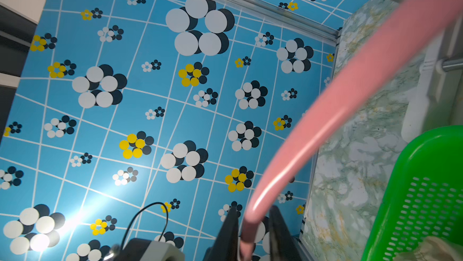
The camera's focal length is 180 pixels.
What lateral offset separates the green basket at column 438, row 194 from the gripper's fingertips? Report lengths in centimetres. 23.7 centimetres right
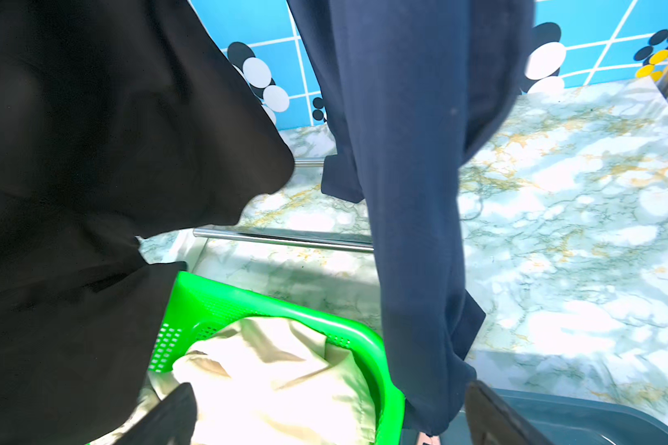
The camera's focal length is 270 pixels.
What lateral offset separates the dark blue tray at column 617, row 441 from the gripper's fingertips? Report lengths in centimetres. 27.8 centimetres right
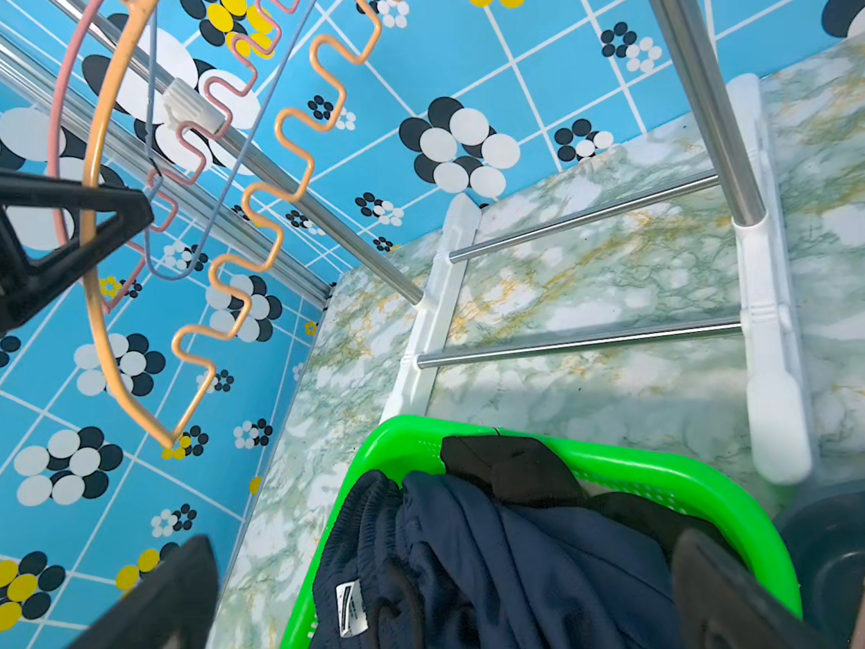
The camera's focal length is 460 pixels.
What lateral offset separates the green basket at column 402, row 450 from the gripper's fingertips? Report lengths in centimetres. 3.2 centimetres left
